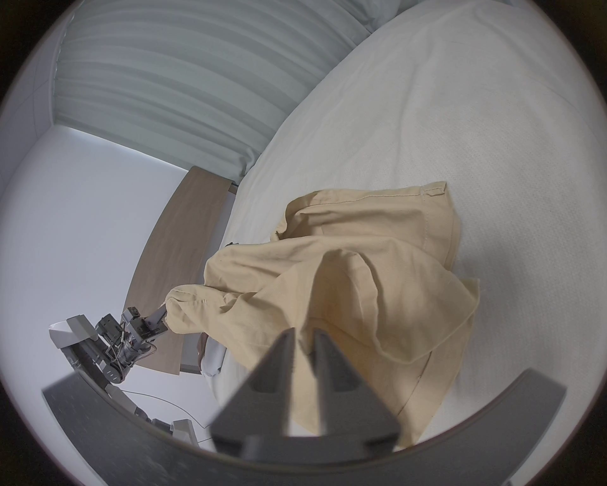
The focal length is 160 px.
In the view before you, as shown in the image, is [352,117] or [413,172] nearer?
[413,172]

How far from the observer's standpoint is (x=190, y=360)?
2.274ft

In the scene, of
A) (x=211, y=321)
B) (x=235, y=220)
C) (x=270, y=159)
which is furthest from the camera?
(x=235, y=220)

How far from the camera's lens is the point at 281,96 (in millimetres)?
816

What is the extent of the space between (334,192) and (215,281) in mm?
223

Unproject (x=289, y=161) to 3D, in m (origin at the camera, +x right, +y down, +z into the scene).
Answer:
(-0.041, -0.253, 0.476)

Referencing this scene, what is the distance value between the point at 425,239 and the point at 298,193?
271 millimetres

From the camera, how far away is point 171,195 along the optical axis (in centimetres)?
106.3

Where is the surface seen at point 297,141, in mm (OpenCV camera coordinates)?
(-15, -334, 489)

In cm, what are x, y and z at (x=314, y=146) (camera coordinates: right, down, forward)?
(2.9, -23.3, 36.0)

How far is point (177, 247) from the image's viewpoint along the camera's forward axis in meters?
0.914

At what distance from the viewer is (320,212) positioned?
6.76 inches

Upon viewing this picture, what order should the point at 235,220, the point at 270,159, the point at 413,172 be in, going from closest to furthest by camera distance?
the point at 413,172
the point at 270,159
the point at 235,220

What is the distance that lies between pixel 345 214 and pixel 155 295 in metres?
1.121

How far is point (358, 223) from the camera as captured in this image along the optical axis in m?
0.150

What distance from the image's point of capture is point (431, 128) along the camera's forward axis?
122mm

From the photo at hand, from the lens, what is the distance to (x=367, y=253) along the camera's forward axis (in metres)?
0.122

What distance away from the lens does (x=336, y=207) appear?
0.160 metres

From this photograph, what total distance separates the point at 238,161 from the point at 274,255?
52.06 inches

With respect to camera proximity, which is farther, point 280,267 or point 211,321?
point 211,321

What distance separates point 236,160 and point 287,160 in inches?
37.18

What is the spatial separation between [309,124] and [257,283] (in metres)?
0.524

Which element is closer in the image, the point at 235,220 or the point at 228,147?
the point at 235,220
